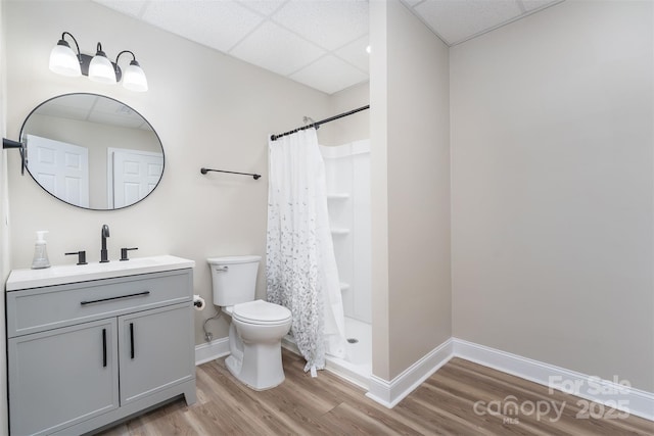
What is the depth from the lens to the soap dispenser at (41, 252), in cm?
162.7
